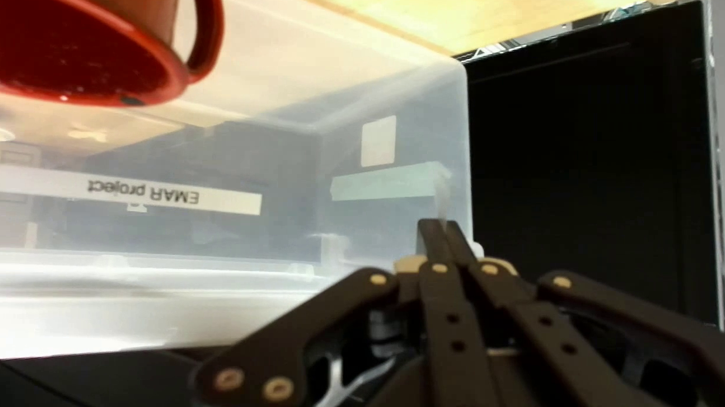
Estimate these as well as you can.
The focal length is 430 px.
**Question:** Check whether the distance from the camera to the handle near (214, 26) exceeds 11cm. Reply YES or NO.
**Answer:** YES.

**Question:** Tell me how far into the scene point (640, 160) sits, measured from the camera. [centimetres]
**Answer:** 47.1cm.

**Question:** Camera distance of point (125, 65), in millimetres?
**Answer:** 135mm.

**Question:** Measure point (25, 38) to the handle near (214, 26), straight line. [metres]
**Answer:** 0.056m.

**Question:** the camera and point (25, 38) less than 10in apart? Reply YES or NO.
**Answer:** YES.

